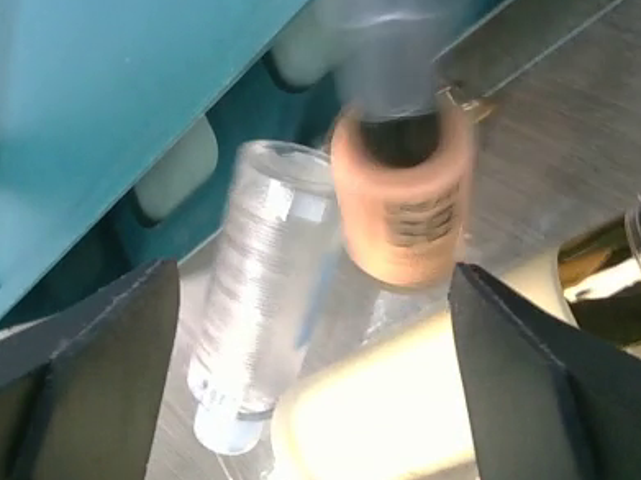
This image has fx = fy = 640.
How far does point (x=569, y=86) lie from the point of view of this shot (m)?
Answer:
0.26 m.
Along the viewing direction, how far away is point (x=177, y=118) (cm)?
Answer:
17 cm.
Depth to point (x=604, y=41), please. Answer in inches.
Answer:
10 in.
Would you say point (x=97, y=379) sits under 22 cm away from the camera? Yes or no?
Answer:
Yes.
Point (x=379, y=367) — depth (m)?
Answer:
0.19 m.
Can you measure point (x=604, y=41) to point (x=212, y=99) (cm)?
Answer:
17 cm.
